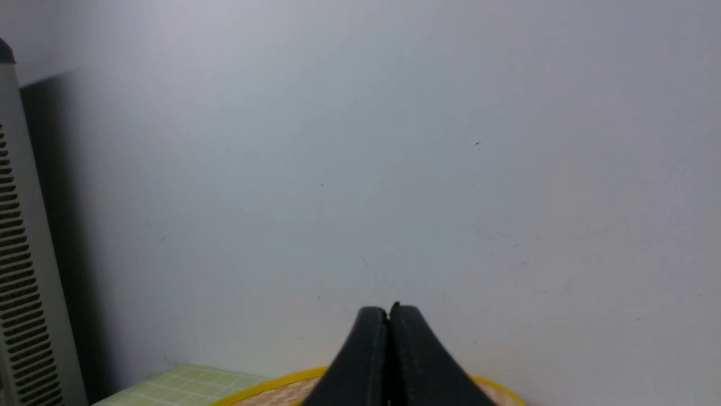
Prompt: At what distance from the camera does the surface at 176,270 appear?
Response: 103.5 centimeters.

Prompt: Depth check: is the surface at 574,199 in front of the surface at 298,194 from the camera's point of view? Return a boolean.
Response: True

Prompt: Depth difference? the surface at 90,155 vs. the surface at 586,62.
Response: 50.2 centimeters.

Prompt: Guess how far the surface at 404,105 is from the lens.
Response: 70.6 centimeters.

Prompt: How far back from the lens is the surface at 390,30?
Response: 69.3 centimeters.

